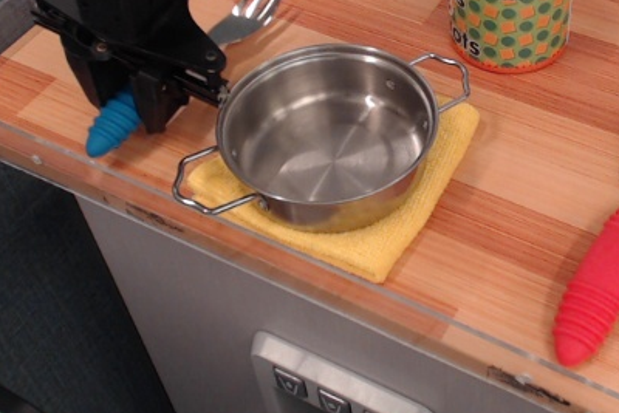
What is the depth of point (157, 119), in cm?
44.1
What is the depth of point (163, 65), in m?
0.419
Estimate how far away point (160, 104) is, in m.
0.428
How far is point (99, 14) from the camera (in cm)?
39.9
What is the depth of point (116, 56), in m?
0.432
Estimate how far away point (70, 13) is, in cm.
41.6
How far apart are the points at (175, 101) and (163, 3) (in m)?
0.064
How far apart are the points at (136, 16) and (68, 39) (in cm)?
4.9
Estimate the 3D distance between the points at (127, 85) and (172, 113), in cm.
3.0
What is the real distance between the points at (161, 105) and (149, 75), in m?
0.018
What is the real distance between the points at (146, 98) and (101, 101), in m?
0.039
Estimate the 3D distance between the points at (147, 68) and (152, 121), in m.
0.035
